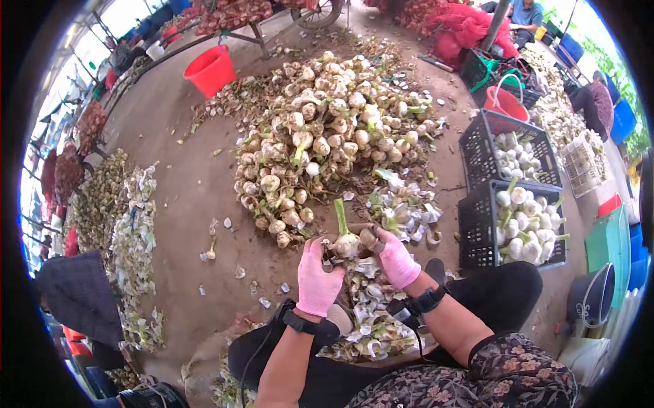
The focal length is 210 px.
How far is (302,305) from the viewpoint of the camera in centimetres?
30.5

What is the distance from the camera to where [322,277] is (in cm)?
31.1

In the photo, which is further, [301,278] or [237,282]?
[237,282]

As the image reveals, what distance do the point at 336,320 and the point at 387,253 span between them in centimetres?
35.7

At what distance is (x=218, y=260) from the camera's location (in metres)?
0.720

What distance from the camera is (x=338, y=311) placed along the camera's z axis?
57.5cm

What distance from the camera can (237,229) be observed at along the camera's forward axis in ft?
2.474

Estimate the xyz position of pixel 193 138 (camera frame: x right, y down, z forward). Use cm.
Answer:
(-82.0, -35.3, 93.0)

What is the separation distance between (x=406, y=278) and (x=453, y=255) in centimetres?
49.8

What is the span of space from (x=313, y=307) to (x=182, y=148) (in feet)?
3.773

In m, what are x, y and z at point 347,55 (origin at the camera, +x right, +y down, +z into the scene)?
(0.049, -0.869, 1.029)

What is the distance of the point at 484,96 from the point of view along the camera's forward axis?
0.804m

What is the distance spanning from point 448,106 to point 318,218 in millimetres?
842

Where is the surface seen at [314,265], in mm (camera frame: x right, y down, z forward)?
(-39, 101, 315)

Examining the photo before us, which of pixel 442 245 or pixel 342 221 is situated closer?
pixel 342 221

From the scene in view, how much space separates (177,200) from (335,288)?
93.1 cm

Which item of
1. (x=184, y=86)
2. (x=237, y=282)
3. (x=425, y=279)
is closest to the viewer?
(x=425, y=279)

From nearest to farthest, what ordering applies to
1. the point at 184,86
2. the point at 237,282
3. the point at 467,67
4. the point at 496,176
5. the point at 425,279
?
1. the point at 425,279
2. the point at 496,176
3. the point at 237,282
4. the point at 467,67
5. the point at 184,86

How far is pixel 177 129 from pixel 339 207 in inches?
49.24

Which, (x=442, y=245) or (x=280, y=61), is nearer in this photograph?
(x=442, y=245)

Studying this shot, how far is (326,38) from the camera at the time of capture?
1.137 m

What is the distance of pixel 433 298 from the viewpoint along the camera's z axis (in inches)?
11.59

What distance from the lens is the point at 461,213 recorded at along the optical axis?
0.703 m
